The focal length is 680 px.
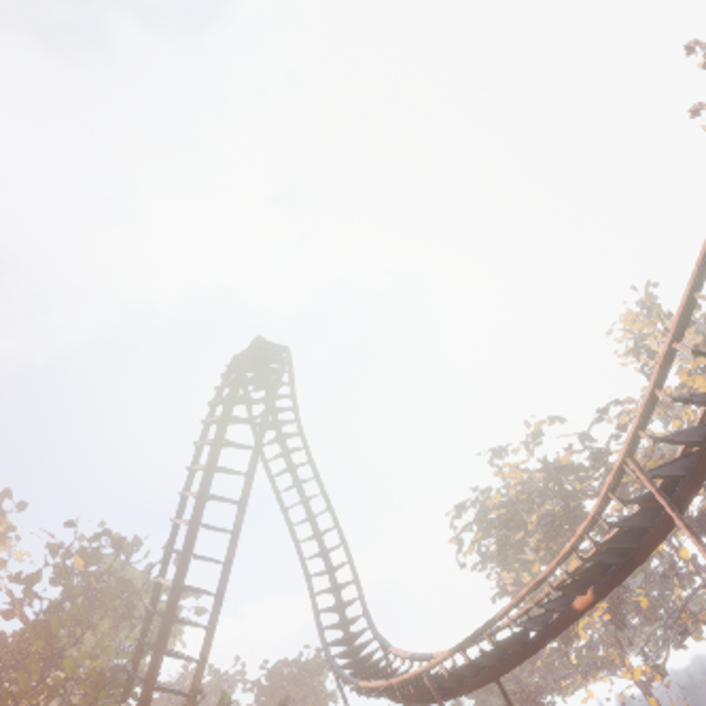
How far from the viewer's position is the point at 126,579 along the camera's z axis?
81.9ft

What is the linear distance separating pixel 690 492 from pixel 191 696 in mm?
14917

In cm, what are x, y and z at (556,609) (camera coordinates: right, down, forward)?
(510, 632, 1828)

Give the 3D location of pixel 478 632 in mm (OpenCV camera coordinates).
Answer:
(3233, 7168, 18962)

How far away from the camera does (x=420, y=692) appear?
22.2 m

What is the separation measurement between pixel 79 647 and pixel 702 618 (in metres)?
52.6

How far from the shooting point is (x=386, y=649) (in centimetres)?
2770

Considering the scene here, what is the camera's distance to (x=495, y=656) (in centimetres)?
1984

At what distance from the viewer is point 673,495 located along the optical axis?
577 inches

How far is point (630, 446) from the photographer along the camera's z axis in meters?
13.8

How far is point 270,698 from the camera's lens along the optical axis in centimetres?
7951

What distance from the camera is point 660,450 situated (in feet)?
189

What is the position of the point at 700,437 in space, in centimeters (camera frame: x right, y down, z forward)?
(667, 152, 1362)

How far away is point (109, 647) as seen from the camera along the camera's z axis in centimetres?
2386
